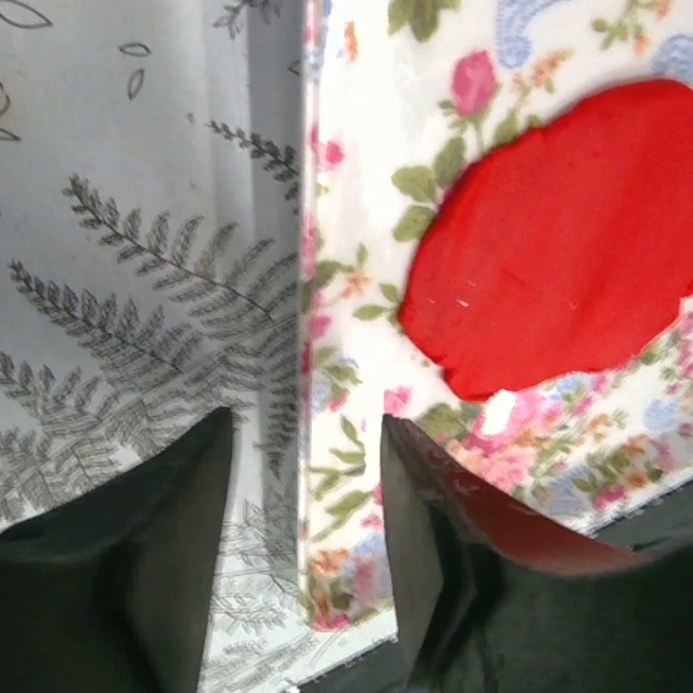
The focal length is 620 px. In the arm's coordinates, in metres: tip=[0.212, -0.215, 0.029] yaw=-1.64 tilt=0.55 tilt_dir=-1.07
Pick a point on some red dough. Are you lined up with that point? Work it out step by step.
Red dough: pixel (572, 238)
Where the gripper would land: (277, 390)
Offset right in the picture ≈ 0.088 m
Offset up in the picture ≈ 0.029 m
Picture right, in the arm's axes = (cos(yaw), sin(yaw)) = (cos(-1.64), sin(-1.64)) = (-0.069, -0.998)
Picture up, in the arm's axes = (-sin(yaw), cos(yaw)) = (0.998, -0.069)
Move = offset right * picture right + offset up * picture up = 0.088 * (-0.069, -0.998) + 0.029 * (0.998, -0.069) = (0.023, -0.090) m
New position = tip + move = (0.212, -0.215) + (0.023, -0.090) = (0.235, -0.305) m
Length of the move = sqrt(0.023^2 + (-0.090)^2) = 0.093 m
Lined up (within 0.02 m)? 0.093 >= 0.02, so no
